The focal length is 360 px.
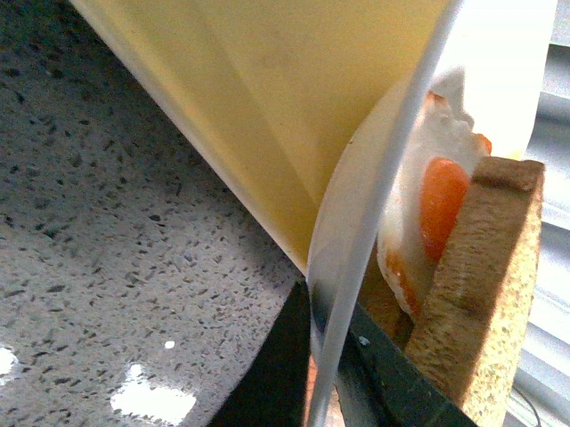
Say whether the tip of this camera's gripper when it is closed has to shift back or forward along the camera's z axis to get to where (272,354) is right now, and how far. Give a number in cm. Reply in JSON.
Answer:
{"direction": "back", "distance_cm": 3.2}

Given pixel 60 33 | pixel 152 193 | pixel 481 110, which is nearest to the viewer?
pixel 60 33

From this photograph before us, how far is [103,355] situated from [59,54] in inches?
3.21

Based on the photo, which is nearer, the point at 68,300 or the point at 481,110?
the point at 68,300

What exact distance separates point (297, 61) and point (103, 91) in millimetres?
55

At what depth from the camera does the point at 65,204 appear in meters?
0.085

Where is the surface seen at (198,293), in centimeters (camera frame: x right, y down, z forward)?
(-3.0, 2.6, 12.2)

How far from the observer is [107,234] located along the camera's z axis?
94 millimetres

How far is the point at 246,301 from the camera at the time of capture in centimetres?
14.1

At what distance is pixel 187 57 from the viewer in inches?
3.18

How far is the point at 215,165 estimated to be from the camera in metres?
0.097

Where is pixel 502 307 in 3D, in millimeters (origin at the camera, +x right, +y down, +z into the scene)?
(67, 27, 108)

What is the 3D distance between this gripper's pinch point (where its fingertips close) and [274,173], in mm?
38

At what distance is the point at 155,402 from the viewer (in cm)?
12.5

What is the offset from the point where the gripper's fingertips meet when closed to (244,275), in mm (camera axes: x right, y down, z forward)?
(-24, 0, 33)

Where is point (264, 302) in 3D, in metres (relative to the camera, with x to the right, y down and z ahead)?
(-0.008, 0.036, 0.150)

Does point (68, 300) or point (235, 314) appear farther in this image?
point (235, 314)

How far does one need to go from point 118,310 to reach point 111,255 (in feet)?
0.059

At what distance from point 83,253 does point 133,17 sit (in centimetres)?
5.8

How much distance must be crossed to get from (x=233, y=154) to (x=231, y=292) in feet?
0.190

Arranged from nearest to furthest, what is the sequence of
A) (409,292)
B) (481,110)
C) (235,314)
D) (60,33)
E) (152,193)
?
1. (60,33)
2. (152,193)
3. (409,292)
4. (235,314)
5. (481,110)

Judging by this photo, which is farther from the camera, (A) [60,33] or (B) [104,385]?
(B) [104,385]

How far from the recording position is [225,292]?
131 mm

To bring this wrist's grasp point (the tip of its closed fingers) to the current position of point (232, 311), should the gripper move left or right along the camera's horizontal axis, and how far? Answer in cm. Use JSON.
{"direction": "left", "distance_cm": 2.9}

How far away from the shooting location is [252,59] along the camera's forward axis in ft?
0.306

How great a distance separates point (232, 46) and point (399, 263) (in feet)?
0.274

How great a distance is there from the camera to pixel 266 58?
97 mm
